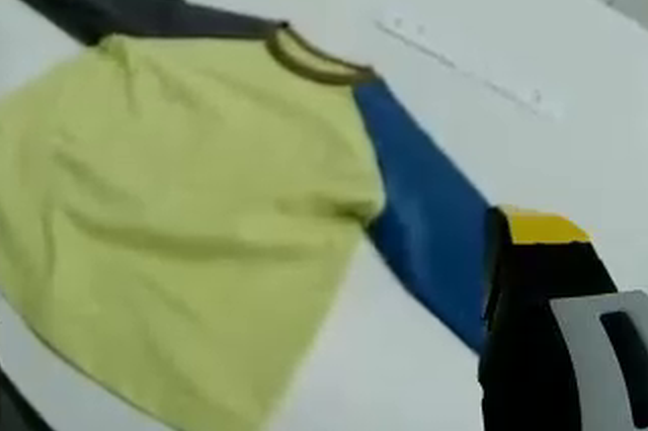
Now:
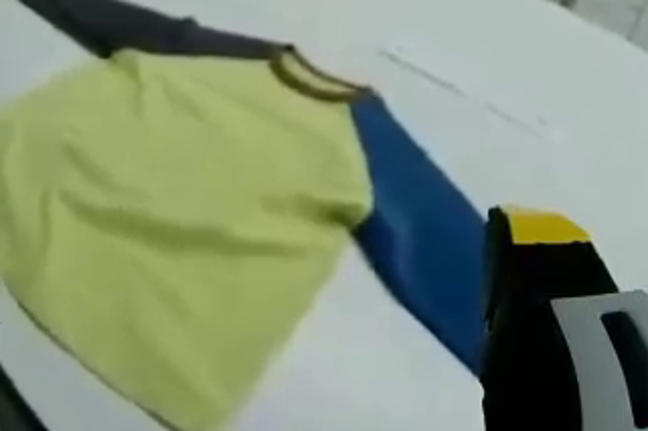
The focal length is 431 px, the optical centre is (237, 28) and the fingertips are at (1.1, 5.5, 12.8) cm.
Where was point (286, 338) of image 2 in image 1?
[308, 346]
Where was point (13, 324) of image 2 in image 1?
[20, 343]
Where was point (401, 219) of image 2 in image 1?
[414, 213]
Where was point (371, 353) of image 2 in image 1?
[392, 354]
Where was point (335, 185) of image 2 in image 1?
[342, 177]
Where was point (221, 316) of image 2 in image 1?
[239, 326]
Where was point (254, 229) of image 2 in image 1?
[264, 232]
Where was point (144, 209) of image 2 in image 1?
[147, 214]
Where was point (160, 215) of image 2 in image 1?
[165, 220]
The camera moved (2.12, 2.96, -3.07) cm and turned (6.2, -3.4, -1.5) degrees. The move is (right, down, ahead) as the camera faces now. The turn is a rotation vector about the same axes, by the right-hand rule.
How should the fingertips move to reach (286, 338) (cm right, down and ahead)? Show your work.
In image 1: (308, 346)
Lens distortion: too large to triangulate
Depth by eye ~ 23.8 cm
Right of the camera ~ 3.3 cm
Down from the camera ~ 21.3 cm
Offset = (right, down, depth) - fingertips = (3.3, 21.3, 23.8) - (1.1, 5.5, 12.8) = (2.2, 15.8, 11.0) cm
If I closed now, would that point be between the fingertips? no
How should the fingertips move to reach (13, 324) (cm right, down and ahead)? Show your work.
In image 1: (20, 343)
Lens distortion: too large to triangulate
Depth by eye ~ 21.6 cm
Right of the camera ~ -15.6 cm
Down from the camera ~ 20.6 cm
Offset = (right, down, depth) - fingertips = (-15.6, 20.6, 21.6) - (1.1, 5.5, 12.8) = (-16.7, 15.1, 8.8) cm
If I closed now, would that point be between the fingertips? no
